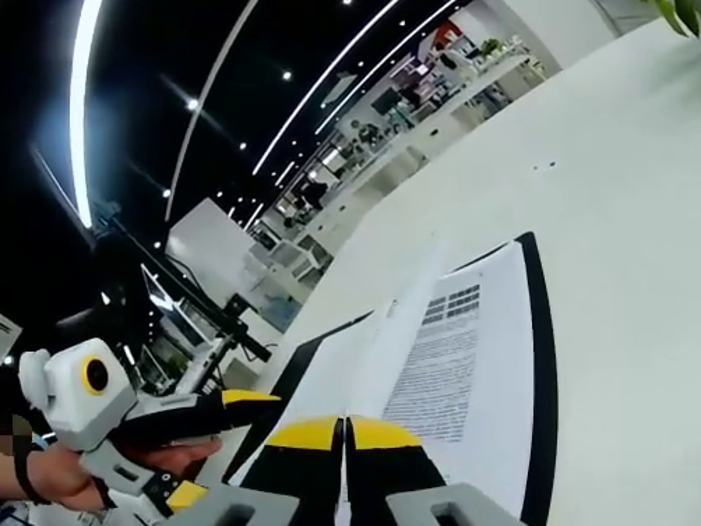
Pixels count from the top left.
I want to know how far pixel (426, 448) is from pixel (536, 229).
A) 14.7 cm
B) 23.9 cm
B) 23.9 cm
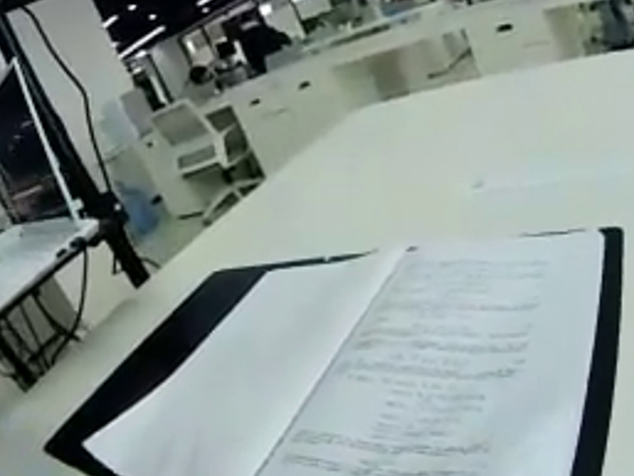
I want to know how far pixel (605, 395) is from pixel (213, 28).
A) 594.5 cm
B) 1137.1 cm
A) 594.5 cm
